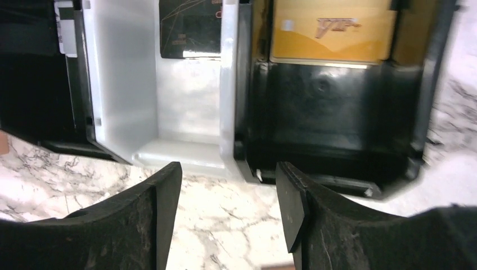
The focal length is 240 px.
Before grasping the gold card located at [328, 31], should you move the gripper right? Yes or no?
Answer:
Yes.
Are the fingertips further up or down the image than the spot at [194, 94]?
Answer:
In the image, the fingertips appear further down.
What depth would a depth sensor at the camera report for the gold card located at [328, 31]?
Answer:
Roughly 195 mm.
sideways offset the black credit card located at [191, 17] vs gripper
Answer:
Roughly 38 mm to the left for the black credit card located at [191, 17].
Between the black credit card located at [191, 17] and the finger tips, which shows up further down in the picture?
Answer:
In the picture, the finger tips appear further down.
